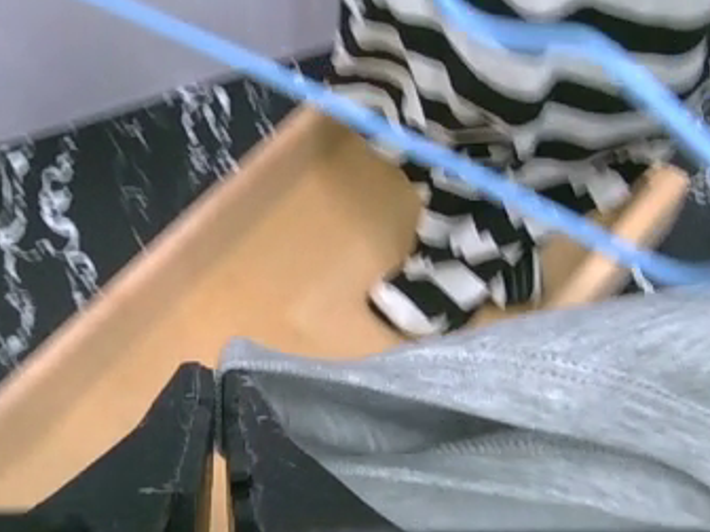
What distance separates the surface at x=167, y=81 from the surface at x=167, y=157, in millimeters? 73 millimeters.
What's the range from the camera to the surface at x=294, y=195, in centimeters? 60.5 centimeters.
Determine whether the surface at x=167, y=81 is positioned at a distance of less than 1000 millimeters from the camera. Yes.
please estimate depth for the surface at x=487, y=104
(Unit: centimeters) 34.9 centimeters.
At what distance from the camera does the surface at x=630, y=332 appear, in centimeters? 21.8 centimeters.
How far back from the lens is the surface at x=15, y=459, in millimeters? 506 millimeters.
